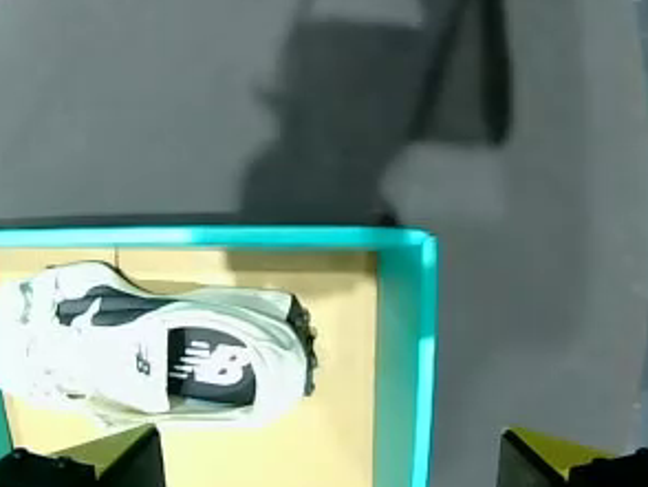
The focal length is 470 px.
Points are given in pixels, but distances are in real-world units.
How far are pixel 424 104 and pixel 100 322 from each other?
0.30m

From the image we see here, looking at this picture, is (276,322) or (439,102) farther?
(439,102)

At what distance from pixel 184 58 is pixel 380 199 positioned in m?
0.20

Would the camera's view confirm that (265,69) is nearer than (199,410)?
No

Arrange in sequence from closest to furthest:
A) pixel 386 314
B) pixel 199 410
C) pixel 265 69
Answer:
pixel 199 410 < pixel 386 314 < pixel 265 69

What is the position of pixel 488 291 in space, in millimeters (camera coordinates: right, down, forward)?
(139, 41, 379)

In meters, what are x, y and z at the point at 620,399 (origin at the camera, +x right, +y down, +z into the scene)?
(0.305, 0.159, 0.392)

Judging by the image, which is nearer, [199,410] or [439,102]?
[199,410]

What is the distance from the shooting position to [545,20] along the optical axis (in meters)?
0.37

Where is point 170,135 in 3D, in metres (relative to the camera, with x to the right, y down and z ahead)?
(-0.126, -0.089, 0.362)

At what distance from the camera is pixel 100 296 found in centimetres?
29.9

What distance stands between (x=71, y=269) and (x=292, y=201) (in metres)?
0.18

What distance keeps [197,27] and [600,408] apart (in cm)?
52.4

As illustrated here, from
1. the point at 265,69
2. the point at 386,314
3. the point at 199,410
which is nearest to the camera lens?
the point at 199,410

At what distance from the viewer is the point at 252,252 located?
361 millimetres

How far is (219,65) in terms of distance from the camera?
0.36m

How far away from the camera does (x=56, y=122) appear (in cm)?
35.6

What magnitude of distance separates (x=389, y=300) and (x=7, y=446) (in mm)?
393

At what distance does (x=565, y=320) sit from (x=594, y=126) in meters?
0.19

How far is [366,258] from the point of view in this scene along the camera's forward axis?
0.37 metres

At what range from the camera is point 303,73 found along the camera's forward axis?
36.5 cm

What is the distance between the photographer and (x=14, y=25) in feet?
1.15

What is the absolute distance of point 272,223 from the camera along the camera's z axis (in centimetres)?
36.8
